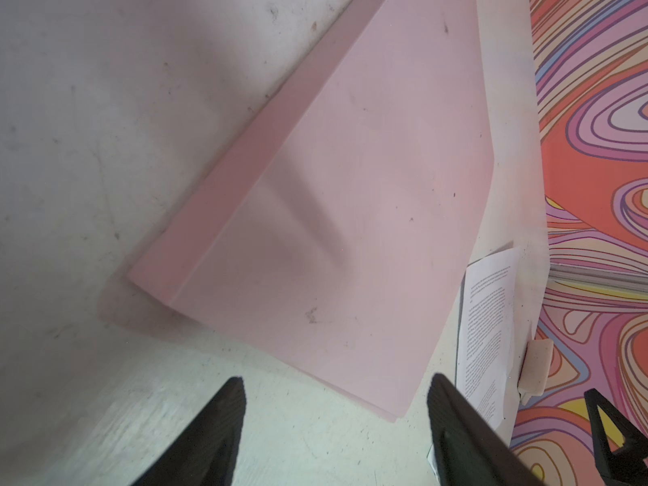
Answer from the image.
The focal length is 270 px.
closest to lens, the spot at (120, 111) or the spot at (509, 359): spot at (120, 111)
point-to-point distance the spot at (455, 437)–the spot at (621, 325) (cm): 91.2
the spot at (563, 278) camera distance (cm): 76.6
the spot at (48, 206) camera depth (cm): 8.1
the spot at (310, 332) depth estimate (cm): 13.1
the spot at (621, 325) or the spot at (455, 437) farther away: spot at (621, 325)
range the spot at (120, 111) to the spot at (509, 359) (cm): 62.1
